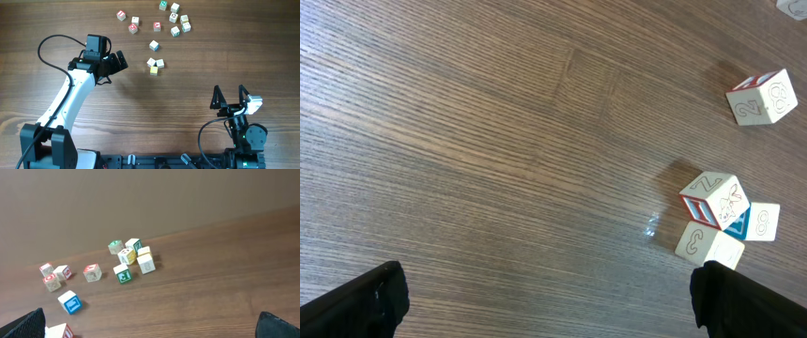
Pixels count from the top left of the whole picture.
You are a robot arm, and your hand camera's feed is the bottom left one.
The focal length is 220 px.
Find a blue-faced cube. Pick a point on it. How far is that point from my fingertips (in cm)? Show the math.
Where the fingertips would meet: at (150, 322), depth ≈ 9.5 cm
Blue-faced cube: at (70, 301), depth ≈ 42.6 cm
Ahead = object depth − fingertip depth = 42.6 − 9.5 = 33.1 cm
Right of the fingertips ≈ -15.5 cm
Down from the fingertips ≈ 8.1 cm
Straight-line distance = √(ahead² + right² + down²) = √(33.1² + (-15.5)² + 8.1²) = 37.4 cm
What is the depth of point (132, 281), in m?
0.47
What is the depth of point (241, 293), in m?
0.35
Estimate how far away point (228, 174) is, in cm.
54.1
